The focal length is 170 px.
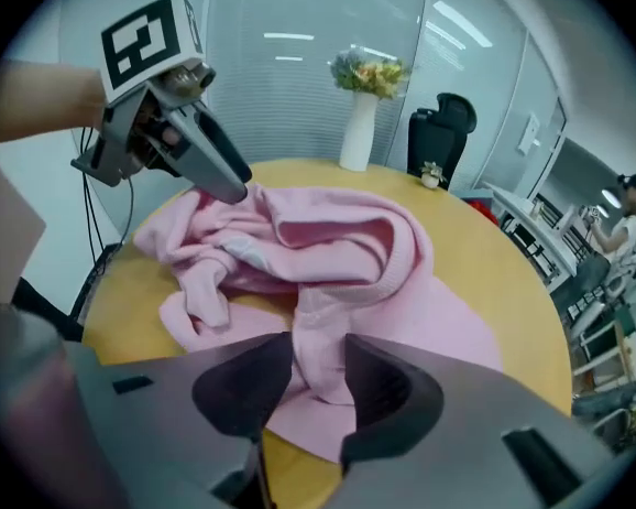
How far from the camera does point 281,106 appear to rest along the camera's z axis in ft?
2.191

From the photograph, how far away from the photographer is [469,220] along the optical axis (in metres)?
0.378

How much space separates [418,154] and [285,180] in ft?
2.706

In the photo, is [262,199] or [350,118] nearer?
[262,199]

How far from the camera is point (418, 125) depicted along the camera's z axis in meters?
0.654

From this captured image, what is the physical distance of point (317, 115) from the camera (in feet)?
2.398

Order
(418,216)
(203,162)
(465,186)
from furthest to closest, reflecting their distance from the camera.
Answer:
(465,186)
(418,216)
(203,162)

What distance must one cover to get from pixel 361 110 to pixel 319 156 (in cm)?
58.0

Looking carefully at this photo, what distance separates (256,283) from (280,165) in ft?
1.388

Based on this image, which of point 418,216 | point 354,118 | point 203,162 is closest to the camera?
point 203,162

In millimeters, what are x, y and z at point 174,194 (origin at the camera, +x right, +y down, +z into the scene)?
(-932, -387, 844)

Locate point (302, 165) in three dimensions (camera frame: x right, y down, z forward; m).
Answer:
(-0.050, -0.271, 0.469)

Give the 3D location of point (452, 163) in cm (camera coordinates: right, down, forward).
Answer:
(56.5, -38.2, 52.7)

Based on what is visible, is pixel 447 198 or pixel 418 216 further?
pixel 447 198

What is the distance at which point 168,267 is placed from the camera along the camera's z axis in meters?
0.172

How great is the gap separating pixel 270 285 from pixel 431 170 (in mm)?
609

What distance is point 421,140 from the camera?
2.225 ft

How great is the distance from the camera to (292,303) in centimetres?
15.5

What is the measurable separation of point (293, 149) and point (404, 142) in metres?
0.716

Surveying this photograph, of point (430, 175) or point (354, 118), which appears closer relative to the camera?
point (354, 118)

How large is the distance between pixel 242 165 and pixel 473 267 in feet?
1.331

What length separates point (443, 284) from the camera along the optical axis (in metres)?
0.194

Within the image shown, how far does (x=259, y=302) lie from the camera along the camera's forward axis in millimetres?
152
